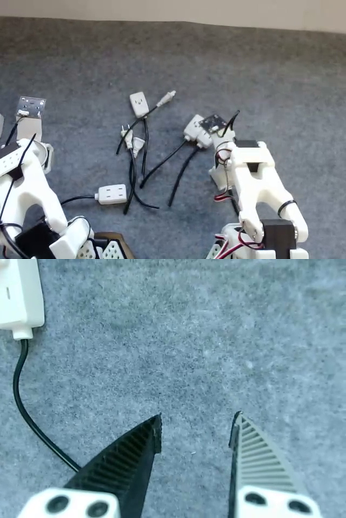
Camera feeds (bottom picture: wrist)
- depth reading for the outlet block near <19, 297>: 14.5 cm
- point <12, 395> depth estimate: 18.1 cm
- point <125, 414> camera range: 16.0 cm
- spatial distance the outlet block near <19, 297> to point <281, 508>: 16.9 cm
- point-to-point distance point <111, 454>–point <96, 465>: 0.8 cm
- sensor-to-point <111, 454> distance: 9.9 cm
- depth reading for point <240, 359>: 13.6 cm
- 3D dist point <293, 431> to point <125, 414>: 10.1 cm
